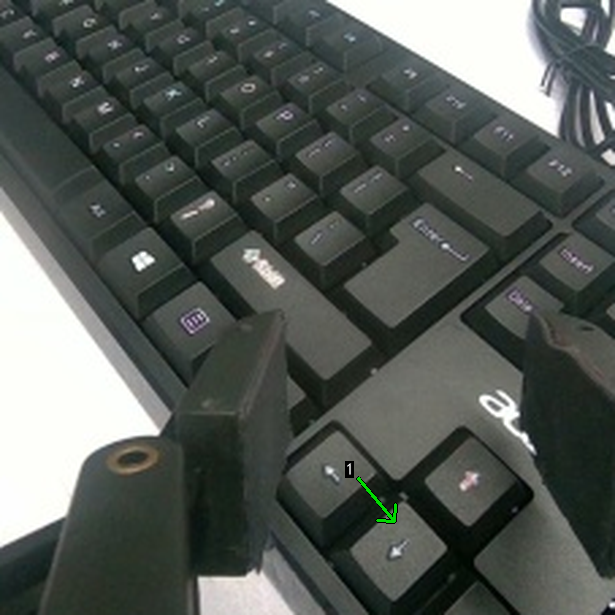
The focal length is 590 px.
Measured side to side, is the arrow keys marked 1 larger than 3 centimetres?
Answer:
No.
